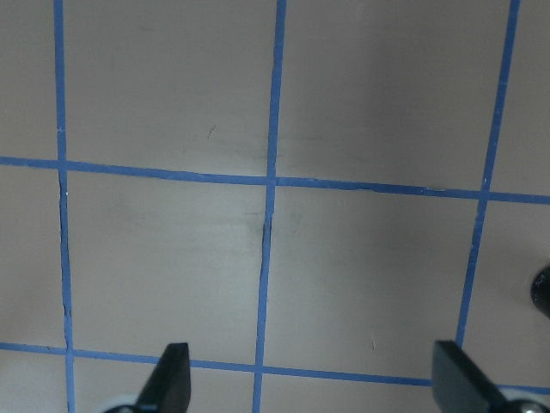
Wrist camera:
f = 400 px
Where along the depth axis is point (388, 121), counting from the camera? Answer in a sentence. I'd say 43.5 centimetres.
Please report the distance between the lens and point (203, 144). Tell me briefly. Looks like 44.7 centimetres.
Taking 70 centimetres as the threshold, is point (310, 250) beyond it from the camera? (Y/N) N
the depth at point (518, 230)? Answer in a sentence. Point (518, 230) sits about 45.3 centimetres away.
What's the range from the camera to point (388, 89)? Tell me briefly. Close to 42.9 centimetres.
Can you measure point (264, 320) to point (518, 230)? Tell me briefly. About 31.4 centimetres apart.
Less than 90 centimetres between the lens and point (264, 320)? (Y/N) Y
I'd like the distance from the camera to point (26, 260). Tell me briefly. Maybe 48.1 centimetres.
